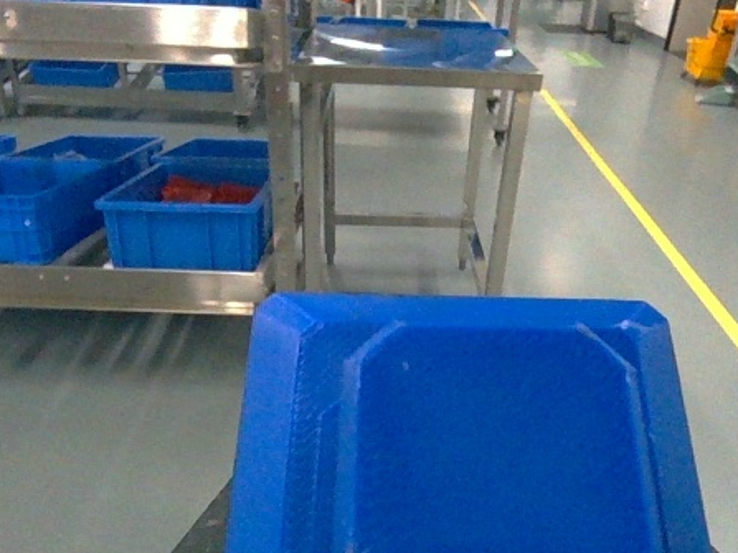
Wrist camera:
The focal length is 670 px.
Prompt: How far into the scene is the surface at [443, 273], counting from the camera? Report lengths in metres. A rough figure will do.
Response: 2.35 m.

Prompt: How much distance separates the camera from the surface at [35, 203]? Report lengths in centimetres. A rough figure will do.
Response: 151 cm.

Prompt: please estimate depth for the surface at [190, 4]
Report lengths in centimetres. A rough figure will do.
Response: 125 cm.

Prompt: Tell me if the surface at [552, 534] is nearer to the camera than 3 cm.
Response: No.

